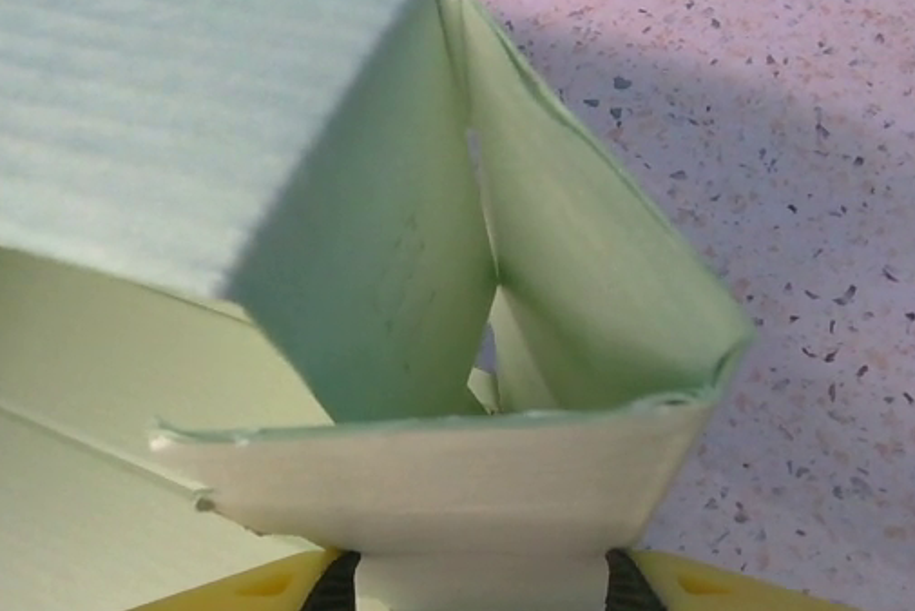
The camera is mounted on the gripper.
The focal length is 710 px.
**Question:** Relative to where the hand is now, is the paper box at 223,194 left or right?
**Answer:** left

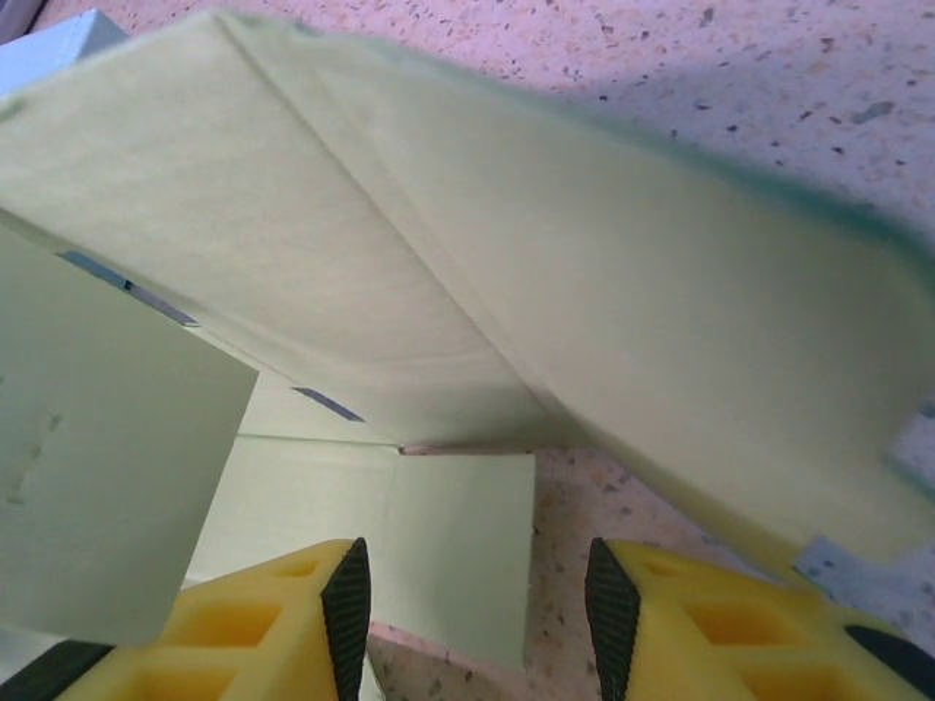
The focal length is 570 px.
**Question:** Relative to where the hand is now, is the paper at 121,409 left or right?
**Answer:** left

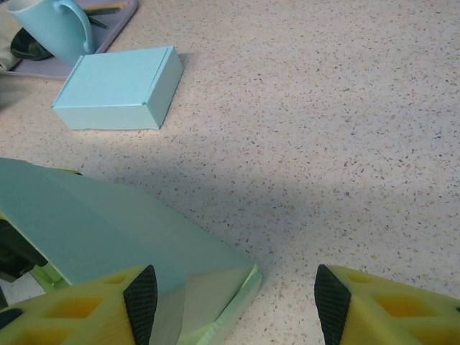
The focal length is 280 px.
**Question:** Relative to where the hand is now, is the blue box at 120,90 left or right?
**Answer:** left

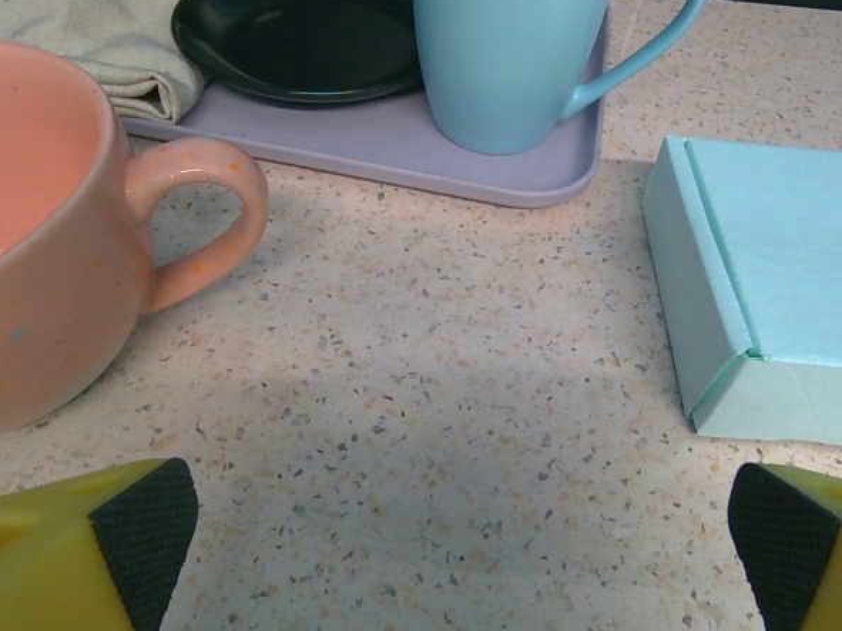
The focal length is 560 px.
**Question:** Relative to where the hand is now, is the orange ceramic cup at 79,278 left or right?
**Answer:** left

